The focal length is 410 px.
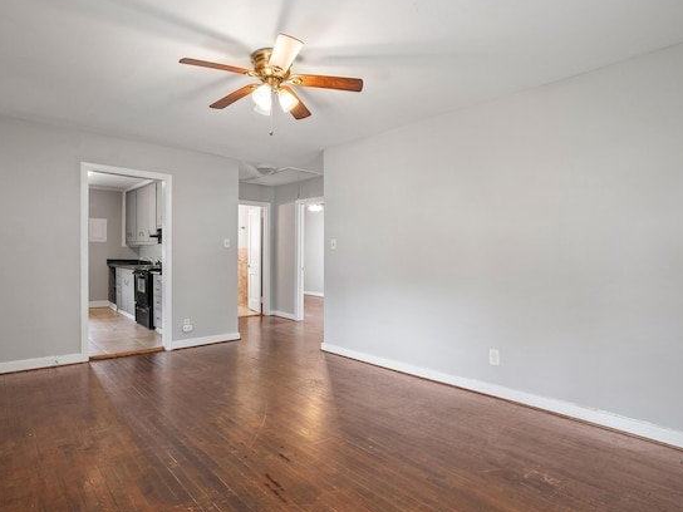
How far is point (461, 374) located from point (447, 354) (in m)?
0.21

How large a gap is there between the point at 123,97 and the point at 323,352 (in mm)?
3400

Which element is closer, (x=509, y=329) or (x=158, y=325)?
(x=509, y=329)

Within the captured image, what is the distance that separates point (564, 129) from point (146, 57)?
3.04 metres

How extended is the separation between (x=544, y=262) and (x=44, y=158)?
15.6 feet

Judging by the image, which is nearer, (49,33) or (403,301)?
(49,33)

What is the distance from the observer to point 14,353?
3.79 m

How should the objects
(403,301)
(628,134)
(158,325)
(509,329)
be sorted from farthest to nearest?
(158,325)
(403,301)
(509,329)
(628,134)

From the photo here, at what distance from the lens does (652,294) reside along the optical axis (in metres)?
2.80

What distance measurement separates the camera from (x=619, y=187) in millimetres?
2918

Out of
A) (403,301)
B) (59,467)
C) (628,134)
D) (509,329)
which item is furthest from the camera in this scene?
(403,301)

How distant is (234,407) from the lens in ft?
10.2

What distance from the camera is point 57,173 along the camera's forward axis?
4041 millimetres

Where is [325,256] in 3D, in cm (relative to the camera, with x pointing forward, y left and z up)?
(502, 20, -1)

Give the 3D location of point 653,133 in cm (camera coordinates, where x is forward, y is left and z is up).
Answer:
(279, -204, 81)

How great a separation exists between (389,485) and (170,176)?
418cm

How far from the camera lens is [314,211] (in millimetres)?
11252

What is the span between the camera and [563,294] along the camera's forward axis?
317 cm

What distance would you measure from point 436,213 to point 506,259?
0.78 meters

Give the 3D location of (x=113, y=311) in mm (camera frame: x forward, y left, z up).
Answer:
(7635, 4415, -1081)

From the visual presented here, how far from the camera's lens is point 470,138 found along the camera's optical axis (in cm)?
368

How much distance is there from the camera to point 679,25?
247cm

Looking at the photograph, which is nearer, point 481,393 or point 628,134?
point 628,134
